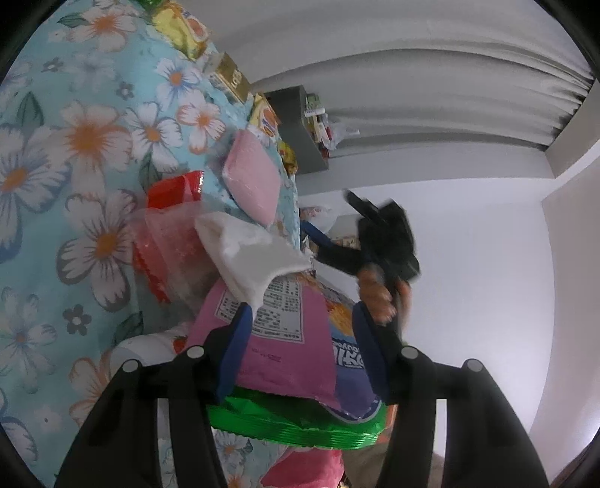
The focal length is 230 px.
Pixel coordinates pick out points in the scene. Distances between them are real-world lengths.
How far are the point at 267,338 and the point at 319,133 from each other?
1.266m

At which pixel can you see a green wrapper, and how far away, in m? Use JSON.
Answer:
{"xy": [300, 424], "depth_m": 0.093}

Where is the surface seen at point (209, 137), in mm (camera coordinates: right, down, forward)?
(-100, -129, 221)

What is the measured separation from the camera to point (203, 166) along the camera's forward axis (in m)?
0.213

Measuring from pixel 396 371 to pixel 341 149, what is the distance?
5.832 feet

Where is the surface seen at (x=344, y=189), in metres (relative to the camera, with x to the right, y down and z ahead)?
(0.314, -0.451, 1.576)

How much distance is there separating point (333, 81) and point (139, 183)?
1.266 meters

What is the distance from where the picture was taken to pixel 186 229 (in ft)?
0.481

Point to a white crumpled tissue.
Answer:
[251,251]

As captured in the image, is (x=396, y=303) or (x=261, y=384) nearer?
(x=261, y=384)

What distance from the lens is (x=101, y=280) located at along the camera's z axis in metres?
0.106

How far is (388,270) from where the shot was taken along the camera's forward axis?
341 mm

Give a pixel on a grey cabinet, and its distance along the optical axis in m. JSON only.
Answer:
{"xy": [296, 131], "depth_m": 1.043}

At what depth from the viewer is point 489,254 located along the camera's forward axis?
64.72 inches

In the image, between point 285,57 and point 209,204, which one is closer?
point 209,204

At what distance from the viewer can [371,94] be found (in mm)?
1082

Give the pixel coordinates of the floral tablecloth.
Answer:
(75, 158)

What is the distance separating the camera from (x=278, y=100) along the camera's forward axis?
1.031 meters

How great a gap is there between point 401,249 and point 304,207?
1597 mm

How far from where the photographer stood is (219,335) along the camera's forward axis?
86mm

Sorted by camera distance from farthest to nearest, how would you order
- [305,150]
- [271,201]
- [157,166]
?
[305,150], [271,201], [157,166]
